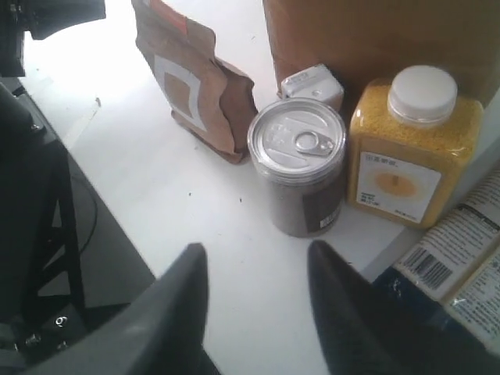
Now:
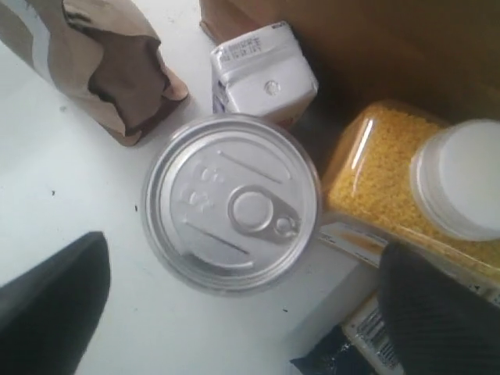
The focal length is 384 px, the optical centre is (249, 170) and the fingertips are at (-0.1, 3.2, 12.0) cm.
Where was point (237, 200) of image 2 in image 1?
[298, 138]
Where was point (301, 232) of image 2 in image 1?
[335, 148]
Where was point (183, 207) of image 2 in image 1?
[269, 144]
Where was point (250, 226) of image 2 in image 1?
[306, 149]
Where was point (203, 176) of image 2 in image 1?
[278, 129]
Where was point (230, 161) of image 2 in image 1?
[292, 121]
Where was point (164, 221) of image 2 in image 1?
[260, 150]
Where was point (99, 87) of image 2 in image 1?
[223, 107]
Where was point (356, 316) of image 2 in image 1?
[402, 257]
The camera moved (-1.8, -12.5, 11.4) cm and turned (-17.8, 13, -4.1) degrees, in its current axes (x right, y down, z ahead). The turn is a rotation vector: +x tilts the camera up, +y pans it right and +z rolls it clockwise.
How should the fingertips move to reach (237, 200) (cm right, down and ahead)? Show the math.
Match in image 1: (298, 138)
Lens distortion: small
Corrected for the turn = (298, 138) rotated by (17.8, -13, 4.1) degrees = (217, 11)
Parallax in y = 11 - 200 = -189 px
Pixels from centre = 11 - 170 = -159 px
Depth = (focal length · move down - pixels from centre · move ahead) / parallax = (384 · (-12.5) - (-159) · 11.4) / (-189) = (-4800 - (-1812.6)) / (-189) = -2987.4 / (-189) = 15.8 cm
Right of the camera = (x - centre x) · depth / focal length = (237 - 249) · 15.8 / 384 = -0.5 cm
Down from the camera = (y - centre y) · depth / focal length = (200 - 170) · 15.8 / 384 = 1.2 cm
Offset = (right, down, depth) - fingertips = (-0.5, 1.2, 15.8) - (-0.1, 3.2, 12.0) = (-0.4, -2.0, 3.8) cm
Between the fingers? no
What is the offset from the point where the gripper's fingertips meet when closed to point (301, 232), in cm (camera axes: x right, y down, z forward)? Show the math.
Match in image 1: (335, 148)
Lens distortion: small
Corrected for the turn = (335, 148) rotated by (17.8, -13, 4.1) degrees = (254, 27)
Parallax in y = 27 - 232 = -205 px
Pixels from centre = 27 - 170 = -143 px
Depth = (focal length · move down - pixels from centre · move ahead) / parallax = (384 · (-12.5) - (-143) · 11.4) / (-205) = (-4800 - (-1630.2)) / (-205) = -3169.8 / (-205) = 15.5 cm
Right of the camera = (x - centre x) · depth / focal length = (301 - 249) · 15.5 / 384 = 2.1 cm
Down from the camera = (y - centre y) · depth / focal length = (232 - 170) · 15.5 / 384 = 2.5 cm
Offset = (right, down, depth) - fingertips = (2.1, 2.5, 15.5) - (-0.1, 3.2, 12.0) = (2.2, -0.7, 3.5) cm
Between the fingers? no
